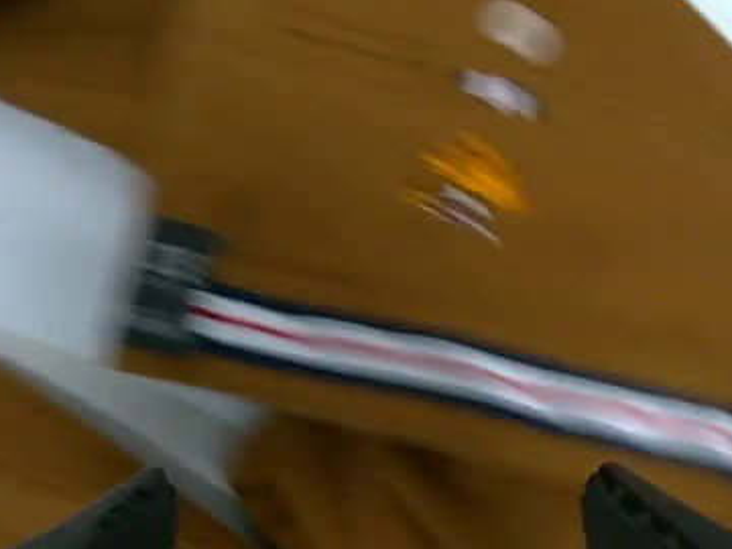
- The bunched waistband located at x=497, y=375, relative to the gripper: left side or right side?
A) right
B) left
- A)
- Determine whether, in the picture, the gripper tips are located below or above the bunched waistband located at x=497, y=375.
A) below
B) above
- A)
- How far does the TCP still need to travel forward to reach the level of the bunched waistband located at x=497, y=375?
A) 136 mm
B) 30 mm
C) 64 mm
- C)
